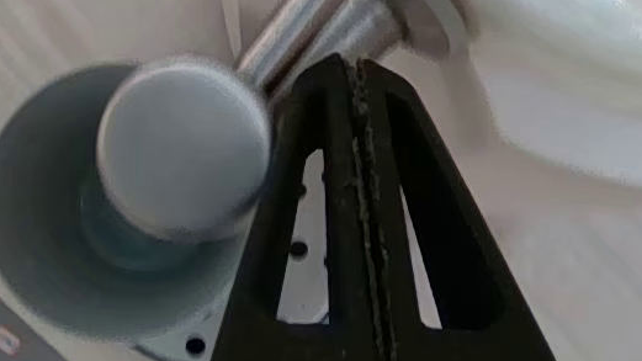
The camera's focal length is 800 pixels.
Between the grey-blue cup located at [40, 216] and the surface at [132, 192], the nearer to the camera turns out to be the surface at [132, 192].
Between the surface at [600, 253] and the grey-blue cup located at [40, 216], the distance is 9.5 in.
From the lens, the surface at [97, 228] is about 8.4 in away.
